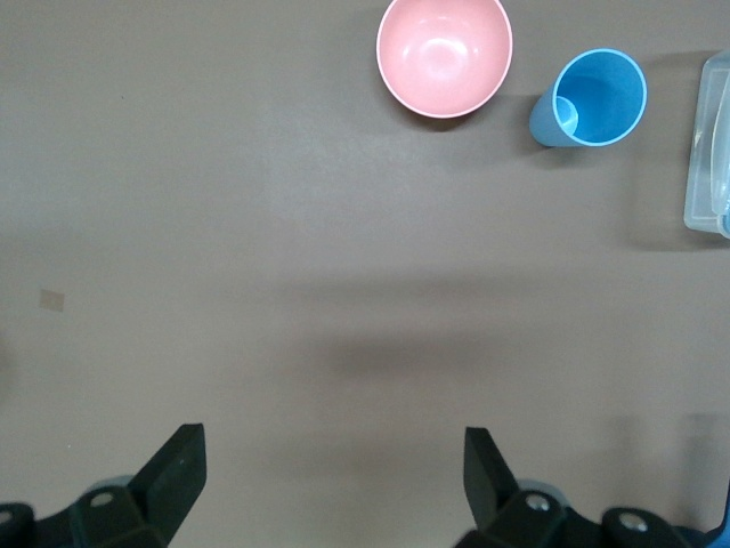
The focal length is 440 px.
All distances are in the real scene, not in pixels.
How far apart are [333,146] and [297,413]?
0.328 metres

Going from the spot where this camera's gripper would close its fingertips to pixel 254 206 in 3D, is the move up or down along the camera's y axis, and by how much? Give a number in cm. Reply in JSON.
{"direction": "up", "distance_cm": 14.1}

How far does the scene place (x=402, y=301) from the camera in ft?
1.733

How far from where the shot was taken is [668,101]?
0.487 metres

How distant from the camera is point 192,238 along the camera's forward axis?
20.64 inches

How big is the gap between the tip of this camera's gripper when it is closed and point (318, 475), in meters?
0.450

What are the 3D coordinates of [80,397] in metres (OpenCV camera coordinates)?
(-0.367, 0.156, 0.558)

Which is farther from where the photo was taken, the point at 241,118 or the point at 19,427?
the point at 19,427

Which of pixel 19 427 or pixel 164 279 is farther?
pixel 19 427

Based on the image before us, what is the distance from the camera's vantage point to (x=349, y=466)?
1.842ft

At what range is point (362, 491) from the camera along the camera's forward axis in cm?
56.6

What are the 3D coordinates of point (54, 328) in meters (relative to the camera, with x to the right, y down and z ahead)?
(-0.392, 0.065, 0.546)

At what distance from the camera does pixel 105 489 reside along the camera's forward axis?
4.26 inches

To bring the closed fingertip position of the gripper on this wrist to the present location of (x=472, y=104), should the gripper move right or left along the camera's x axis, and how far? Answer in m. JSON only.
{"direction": "right", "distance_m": 0.117}

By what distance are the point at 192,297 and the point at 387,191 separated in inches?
10.53

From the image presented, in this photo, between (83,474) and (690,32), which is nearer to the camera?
(690,32)

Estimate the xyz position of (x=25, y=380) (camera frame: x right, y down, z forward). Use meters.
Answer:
(-0.436, 0.134, 0.557)

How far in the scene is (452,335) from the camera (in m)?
0.533

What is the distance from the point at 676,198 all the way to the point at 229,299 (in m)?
0.536

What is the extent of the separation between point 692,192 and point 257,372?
1.805ft

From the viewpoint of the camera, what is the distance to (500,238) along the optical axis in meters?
0.514

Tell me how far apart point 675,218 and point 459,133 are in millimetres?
270

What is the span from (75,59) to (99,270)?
0.242 m

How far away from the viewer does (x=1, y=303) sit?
54.3 cm

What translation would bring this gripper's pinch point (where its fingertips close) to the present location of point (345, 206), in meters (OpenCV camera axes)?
(-0.016, -0.141, 0.350)
